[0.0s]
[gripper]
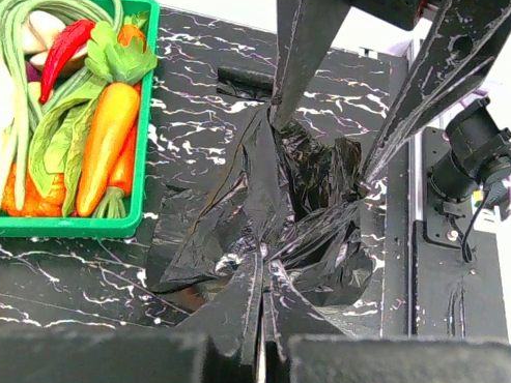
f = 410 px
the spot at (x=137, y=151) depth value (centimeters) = 47.3
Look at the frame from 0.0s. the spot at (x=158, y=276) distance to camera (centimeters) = 46.2
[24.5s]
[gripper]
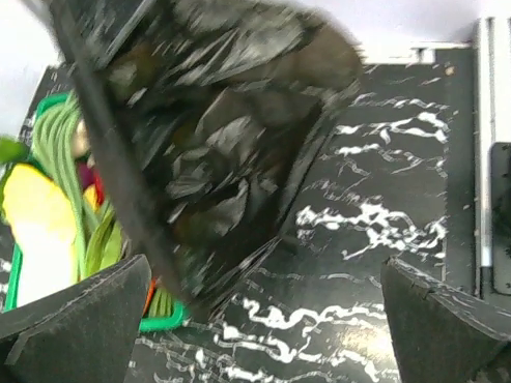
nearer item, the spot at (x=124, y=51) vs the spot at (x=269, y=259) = spot at (x=124, y=51)
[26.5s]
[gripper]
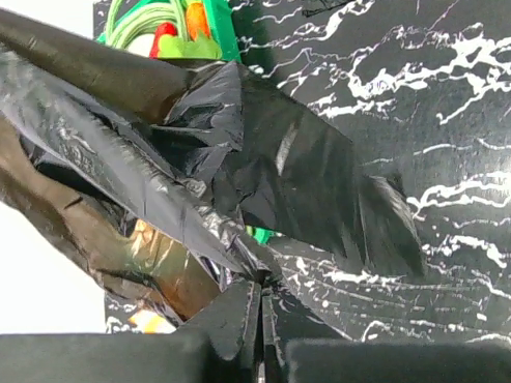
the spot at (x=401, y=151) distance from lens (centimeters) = 42.5
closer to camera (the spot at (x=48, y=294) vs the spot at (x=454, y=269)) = spot at (x=454, y=269)
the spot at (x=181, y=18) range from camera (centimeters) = 53.6
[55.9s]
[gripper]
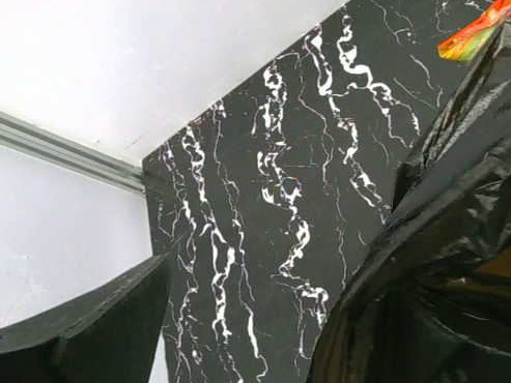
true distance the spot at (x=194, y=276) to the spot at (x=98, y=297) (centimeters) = 44.5
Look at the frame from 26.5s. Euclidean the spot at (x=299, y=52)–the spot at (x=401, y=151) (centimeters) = 17.8
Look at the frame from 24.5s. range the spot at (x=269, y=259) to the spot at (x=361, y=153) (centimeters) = 19.6
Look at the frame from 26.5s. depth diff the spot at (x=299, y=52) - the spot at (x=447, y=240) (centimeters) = 10.3
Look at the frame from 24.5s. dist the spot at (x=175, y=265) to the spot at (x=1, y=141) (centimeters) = 44.8
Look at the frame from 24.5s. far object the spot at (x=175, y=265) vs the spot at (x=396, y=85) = spot at (x=396, y=85)
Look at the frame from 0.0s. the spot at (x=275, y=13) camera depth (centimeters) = 72.6
